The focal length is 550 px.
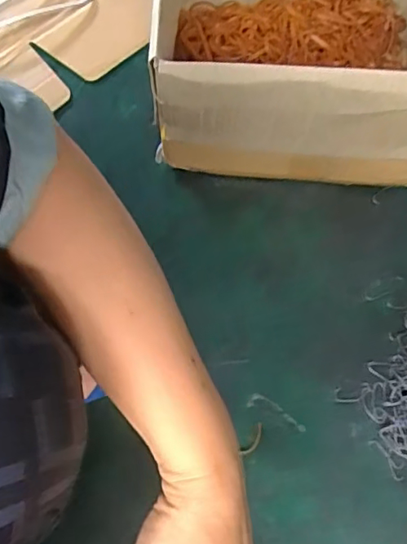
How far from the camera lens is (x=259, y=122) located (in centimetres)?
54.3

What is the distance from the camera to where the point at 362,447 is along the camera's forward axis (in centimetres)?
58.1

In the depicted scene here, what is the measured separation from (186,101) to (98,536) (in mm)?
429

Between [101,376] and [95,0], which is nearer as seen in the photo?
[101,376]

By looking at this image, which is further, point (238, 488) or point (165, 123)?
point (165, 123)

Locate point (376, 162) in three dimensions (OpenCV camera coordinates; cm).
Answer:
(18.9, -12.0, 59.8)

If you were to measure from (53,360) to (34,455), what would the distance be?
0.04 meters

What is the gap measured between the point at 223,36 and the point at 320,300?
32.6 centimetres

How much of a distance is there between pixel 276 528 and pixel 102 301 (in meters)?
0.38

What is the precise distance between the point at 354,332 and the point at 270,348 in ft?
0.32

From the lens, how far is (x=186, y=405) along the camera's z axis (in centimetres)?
29.2

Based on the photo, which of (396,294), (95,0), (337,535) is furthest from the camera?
(95,0)

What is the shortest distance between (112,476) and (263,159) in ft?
1.21

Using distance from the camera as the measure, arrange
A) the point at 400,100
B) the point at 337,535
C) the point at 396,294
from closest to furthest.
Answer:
the point at 400,100 < the point at 337,535 < the point at 396,294

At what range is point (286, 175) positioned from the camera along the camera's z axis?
64.8 centimetres

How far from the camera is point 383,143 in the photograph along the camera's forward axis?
0.56 metres

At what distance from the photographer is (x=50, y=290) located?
28.1 centimetres

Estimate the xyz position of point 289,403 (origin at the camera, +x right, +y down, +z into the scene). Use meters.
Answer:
(0.090, 0.137, 0.591)

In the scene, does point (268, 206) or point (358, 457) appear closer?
point (358, 457)

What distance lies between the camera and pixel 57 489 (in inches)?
8.62

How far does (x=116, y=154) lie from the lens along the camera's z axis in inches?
26.45

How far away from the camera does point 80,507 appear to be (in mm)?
550

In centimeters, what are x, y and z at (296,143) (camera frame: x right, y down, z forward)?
(9.7, -13.6, 57.0)
